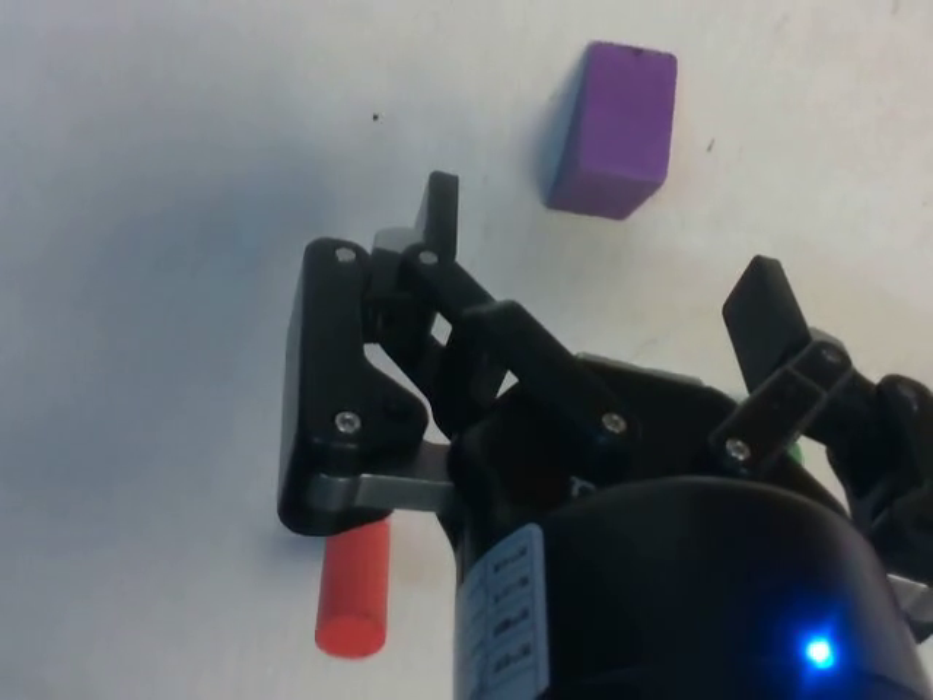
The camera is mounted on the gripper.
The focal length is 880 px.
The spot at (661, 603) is 22.2 cm above the table.
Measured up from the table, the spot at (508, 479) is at 19.0 cm.
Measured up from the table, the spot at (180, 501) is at 0.0 cm.
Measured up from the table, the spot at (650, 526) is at 21.1 cm.
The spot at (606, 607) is 22.1 cm above the table.
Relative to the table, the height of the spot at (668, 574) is 21.8 cm.
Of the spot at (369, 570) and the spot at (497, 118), the spot at (497, 118) is lower.
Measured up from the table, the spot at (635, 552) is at 21.4 cm.
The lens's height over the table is 28.9 cm.
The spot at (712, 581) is 22.0 cm above the table.
